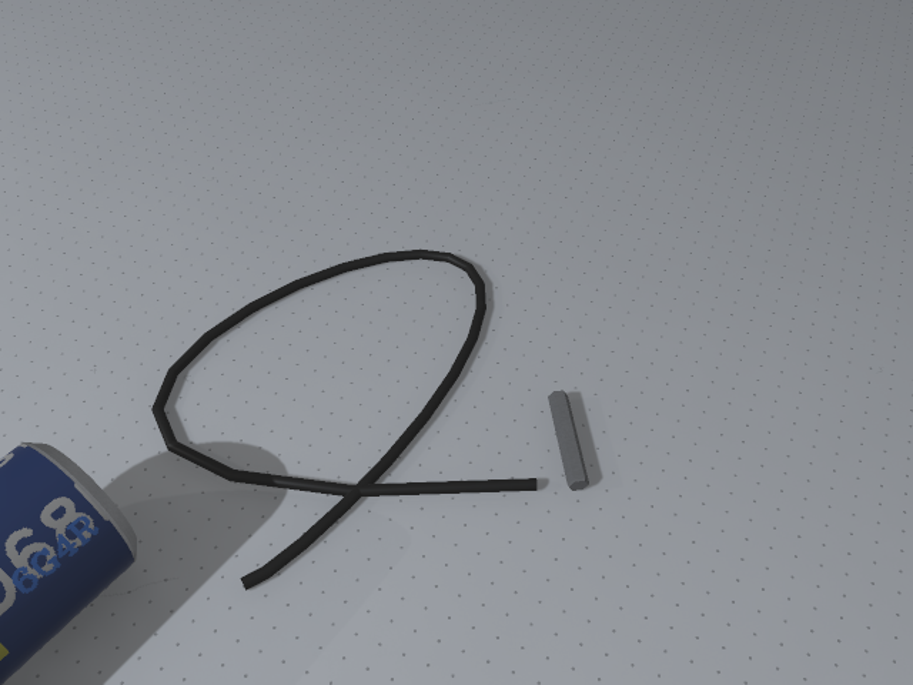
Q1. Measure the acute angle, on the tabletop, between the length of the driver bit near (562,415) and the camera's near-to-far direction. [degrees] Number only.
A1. 6

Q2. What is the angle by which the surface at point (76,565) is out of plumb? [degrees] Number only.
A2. 21

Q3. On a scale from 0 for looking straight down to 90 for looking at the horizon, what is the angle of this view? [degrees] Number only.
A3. 43

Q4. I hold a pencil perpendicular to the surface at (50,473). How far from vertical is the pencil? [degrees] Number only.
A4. 10

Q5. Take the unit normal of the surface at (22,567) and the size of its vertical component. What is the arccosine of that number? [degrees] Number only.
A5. 45

